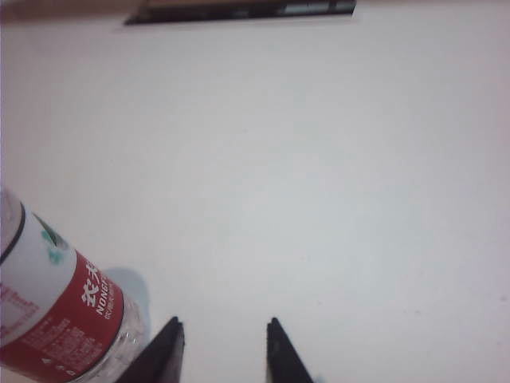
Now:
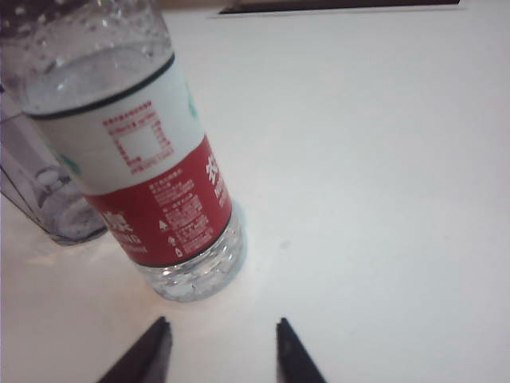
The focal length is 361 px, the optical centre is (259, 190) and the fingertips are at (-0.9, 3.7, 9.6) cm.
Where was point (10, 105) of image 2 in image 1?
out of view
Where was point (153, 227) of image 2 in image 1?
[38, 363]
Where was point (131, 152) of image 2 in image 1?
out of view
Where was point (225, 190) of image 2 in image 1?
[113, 293]
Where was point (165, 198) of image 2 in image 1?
[41, 343]
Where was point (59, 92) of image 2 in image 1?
out of view
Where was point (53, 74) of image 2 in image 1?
out of view
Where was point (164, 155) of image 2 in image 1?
[29, 314]
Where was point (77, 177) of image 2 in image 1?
out of view
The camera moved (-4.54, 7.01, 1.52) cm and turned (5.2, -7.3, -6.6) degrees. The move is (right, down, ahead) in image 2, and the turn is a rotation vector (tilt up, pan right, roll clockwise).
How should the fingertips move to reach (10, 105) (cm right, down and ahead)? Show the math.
Same point in image 1: out of view, so can't triangulate
Depth by eye ≈ 19.4 cm
Right of the camera = (x - centre x) * depth / focal length = (10 - 259) * 19.4 / 361 = -13.4 cm
Down from the camera = (y - centre y) * depth / focal length = (105 - 190) * 19.4 / 361 = -4.6 cm
Offset = (right, down, depth) - fingertips = (-13.4, -4.6, 19.4) - (-0.9, 3.7, 9.6) = (-12.5, -8.3, 9.8) cm
Would the fingertips close on that exact spot? no
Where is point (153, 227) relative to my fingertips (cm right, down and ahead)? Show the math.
Same point in image 1: (38, 363)
Lens distortion: small
Without the rotation = (38, 363) rotated by (-5.2, 7.3, 6.6) degrees = (70, 367)
Disparity in y = 367 - 227 = 140 px
Pixels from centre = 367 - 190 = 177 px
Depth = (focal length * move down - pixels from centre * move ahead) / disparity = (361 * 7.01 - 177 * 1.52) / 140 = (2530.61 - 269.04) / 140 = 2261.57 / 140 = 16.2 cm
Right of the camera = (x - centre x) * depth / focal length = (153 - 259) * 16.2 / 361 = -4.8 cm
Down from the camera = (y - centre y) * depth / focal length = (227 - 190) * 16.2 / 361 = 1.7 cm
Offset = (right, down, depth) - fingertips = (-4.8, 1.7, 16.2) - (-0.9, 3.7, 9.6) = (-3.9, -2.0, 6.6) cm
Would the fingertips close on that exact spot? no
